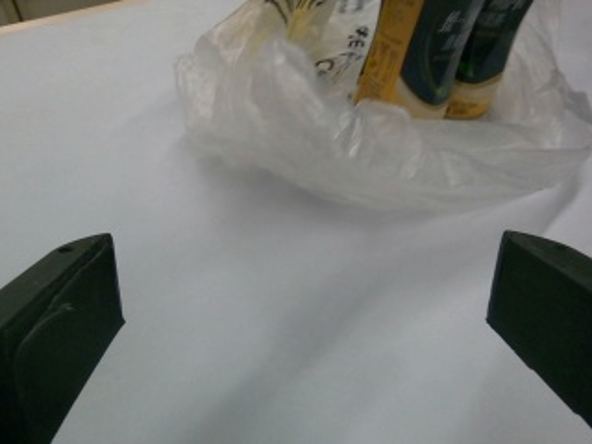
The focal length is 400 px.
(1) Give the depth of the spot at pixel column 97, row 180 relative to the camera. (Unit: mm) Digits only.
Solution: 224
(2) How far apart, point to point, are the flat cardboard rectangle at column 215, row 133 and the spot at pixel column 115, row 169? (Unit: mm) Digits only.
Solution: flat cardboard rectangle not found
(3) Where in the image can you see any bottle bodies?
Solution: column 430, row 45
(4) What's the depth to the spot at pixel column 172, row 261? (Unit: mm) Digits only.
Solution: 192
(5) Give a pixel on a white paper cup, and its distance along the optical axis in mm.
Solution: can't see any white paper cup
